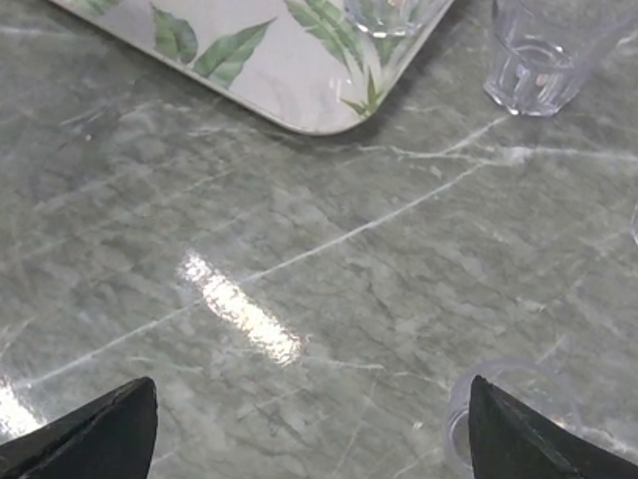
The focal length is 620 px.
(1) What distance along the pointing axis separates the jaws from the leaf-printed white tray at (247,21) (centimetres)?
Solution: 34.9 centimetres more.
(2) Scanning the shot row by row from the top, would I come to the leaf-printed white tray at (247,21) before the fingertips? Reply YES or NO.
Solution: YES.
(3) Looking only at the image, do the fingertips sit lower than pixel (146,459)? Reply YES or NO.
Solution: NO.
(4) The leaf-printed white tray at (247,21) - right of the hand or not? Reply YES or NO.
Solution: NO
